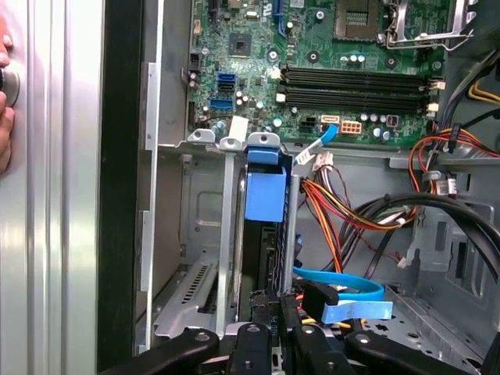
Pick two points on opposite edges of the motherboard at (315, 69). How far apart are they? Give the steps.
True size ≈ 24.5 cm
Opposite edges: (190, 64), (441, 75)
Size in pixels = √((441 − 190)² + (75 − 64)²) = 251 px
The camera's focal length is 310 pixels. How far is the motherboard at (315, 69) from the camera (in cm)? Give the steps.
Depth = focal length × true size ÷ size in pixels = 310 × 24.5 ÷ 251 = 30.3 cm
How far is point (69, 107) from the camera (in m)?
0.332
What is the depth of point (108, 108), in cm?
15.5
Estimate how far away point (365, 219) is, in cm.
25.5
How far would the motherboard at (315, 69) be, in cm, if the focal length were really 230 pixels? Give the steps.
Depth = focal length × true size ÷ size in pixels = 230 × 24.5 ÷ 251 = 22.5 cm
